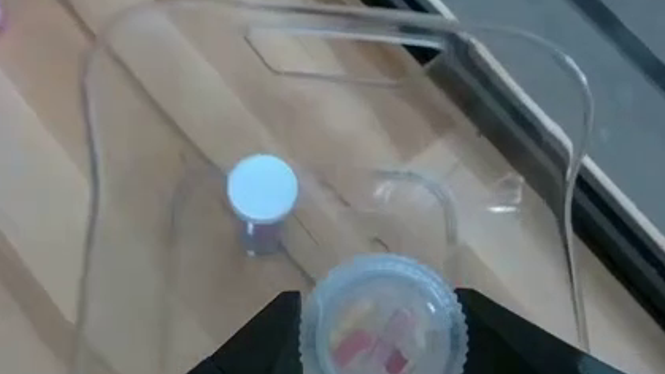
### Grasp planning: width of the round white cap at (262,176)?
(a) 2mm
(b) 5mm
(c) 26mm
(d) 12mm
(c)

